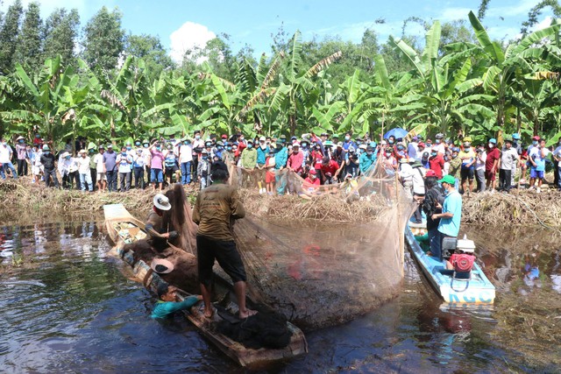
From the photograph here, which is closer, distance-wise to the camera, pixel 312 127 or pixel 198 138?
pixel 198 138

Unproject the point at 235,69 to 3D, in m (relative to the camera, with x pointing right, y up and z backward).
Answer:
(-1.84, 4.79, -20.44)

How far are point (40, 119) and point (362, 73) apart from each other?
16.0 m

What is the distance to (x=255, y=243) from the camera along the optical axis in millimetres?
6766

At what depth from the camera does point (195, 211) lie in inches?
247

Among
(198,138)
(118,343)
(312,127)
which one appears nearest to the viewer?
(118,343)

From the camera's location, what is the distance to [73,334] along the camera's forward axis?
6.64 m

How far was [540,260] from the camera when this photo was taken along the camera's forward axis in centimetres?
1032

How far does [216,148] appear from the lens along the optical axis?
16.6m

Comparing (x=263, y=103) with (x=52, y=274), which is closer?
(x=52, y=274)

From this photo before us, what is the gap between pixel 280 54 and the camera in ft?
64.6

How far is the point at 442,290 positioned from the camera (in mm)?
7633

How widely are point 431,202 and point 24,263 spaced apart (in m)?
8.01

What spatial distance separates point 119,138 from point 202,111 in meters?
4.00

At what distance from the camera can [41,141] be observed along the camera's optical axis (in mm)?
19938

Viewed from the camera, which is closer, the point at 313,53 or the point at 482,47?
the point at 482,47

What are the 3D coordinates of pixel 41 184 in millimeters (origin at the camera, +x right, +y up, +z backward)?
(-8414, 93, -17641)

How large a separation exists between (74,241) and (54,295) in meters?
4.36

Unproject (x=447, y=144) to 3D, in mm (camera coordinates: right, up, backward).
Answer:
(5444, 1372, -16328)

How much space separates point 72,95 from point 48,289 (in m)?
13.9

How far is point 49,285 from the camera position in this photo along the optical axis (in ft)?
28.2

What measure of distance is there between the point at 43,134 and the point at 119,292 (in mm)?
15972

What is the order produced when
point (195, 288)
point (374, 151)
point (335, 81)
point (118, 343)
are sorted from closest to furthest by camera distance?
point (118, 343)
point (195, 288)
point (374, 151)
point (335, 81)
